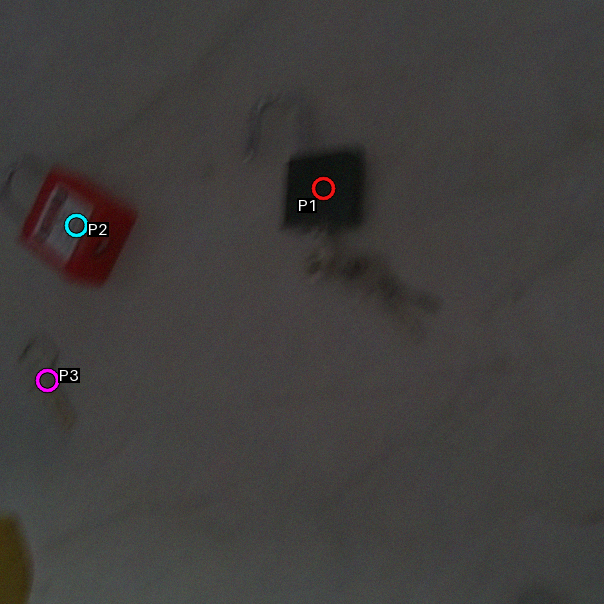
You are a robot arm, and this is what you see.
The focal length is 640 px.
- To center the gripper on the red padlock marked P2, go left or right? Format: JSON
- {"result": "left"}
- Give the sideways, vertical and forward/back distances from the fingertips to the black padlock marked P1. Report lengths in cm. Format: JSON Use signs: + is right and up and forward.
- {"right_cm": -0.5, "up_cm": 0.7, "forward_cm": 16.5}
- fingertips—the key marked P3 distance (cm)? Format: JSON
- {"result_cm": 25.9}
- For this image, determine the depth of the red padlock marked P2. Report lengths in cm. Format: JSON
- {"result_cm": 28.5}
